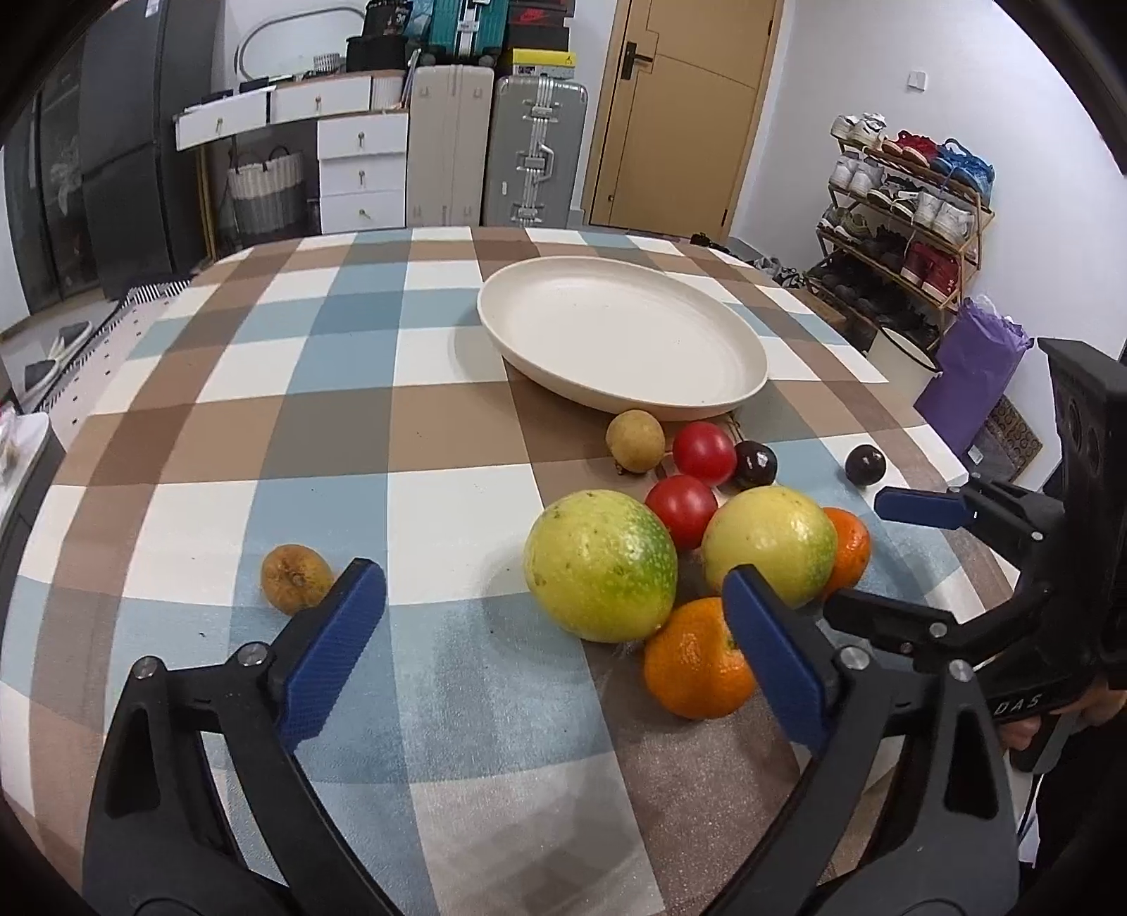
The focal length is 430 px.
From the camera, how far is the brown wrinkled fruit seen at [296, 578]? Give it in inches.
About 5.4 inches.
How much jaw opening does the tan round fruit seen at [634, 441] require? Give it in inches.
About 1.3 inches.
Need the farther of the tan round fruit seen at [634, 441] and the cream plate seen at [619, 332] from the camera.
The cream plate.
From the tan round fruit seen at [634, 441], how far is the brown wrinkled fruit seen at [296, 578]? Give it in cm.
About 17.2 centimetres.
